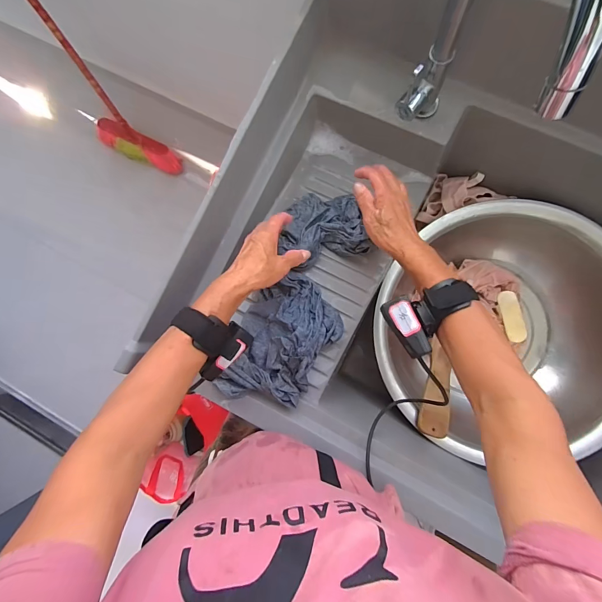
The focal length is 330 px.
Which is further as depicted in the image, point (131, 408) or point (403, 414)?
point (403, 414)

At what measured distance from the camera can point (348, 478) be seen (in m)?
0.399

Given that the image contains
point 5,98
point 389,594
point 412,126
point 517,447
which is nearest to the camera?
point 389,594

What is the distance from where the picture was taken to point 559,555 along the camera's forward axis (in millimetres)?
187

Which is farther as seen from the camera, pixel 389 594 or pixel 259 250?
pixel 259 250

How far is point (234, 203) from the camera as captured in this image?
46.8 cm

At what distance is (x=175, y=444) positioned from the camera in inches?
44.16

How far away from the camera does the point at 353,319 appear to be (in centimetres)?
47.9

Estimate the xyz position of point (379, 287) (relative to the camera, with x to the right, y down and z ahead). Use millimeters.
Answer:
(132, -22, 553)

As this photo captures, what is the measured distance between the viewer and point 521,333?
0.578 metres

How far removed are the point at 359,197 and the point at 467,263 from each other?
311 mm

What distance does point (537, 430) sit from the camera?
25.6cm

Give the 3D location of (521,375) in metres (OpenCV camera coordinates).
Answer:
(0.192, 0.065, 0.287)

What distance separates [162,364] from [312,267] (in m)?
0.273

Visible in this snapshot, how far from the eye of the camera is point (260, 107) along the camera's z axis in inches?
17.21

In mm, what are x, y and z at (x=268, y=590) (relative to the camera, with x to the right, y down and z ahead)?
(-21, 185, 210)

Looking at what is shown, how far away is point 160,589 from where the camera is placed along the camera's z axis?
0.209m

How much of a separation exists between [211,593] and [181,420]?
97.6 cm

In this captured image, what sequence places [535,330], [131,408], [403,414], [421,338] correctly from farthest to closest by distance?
[535,330], [403,414], [421,338], [131,408]

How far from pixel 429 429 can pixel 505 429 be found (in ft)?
0.904

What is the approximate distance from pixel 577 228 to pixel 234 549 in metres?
0.649

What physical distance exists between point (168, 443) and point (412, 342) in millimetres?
1030

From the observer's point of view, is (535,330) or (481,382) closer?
(481,382)
